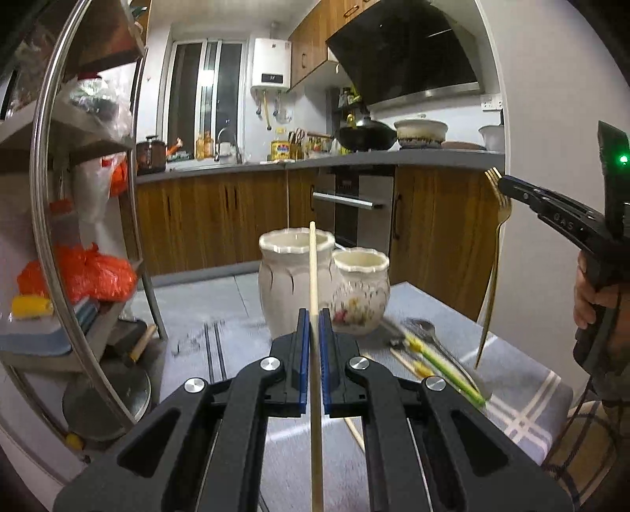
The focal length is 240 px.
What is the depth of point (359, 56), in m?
1.102
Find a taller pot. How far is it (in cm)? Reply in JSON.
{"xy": [283, 274], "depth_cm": 24.3}
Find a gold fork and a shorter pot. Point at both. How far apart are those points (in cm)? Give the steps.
Gold fork: at (493, 175), depth ≈ 19.2 cm
Shorter pot: at (359, 271), depth ≈ 28.0 cm
Offset in the image plane ≈ 17.0 cm
Depth offset = 28.0 − 19.2 = 8.8 cm
Straight-line distance = √(offset in the image plane² + depth offset²) = √(17.0² + 8.8²) = 19.1 cm
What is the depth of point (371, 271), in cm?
28.0
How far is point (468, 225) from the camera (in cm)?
51.8
